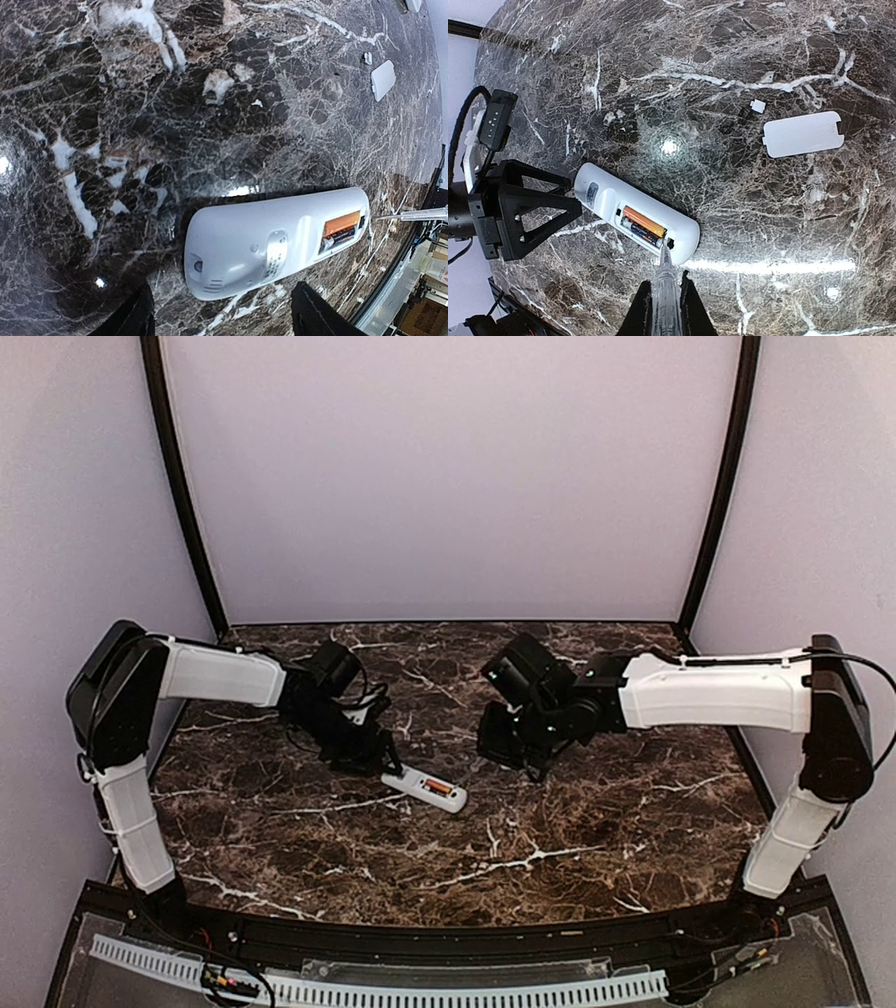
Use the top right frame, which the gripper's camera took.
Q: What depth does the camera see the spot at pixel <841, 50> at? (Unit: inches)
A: That's 5.2 inches.
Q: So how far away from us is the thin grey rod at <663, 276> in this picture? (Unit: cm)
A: 8.8 centimeters or so.
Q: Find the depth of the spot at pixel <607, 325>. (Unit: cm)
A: I'd estimate 26.8 centimeters.
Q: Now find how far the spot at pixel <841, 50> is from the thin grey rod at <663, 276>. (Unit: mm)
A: Close to 194 millimeters.
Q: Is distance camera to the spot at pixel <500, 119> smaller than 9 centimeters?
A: nope
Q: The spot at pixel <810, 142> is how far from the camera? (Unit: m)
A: Estimated at 0.152 meters.
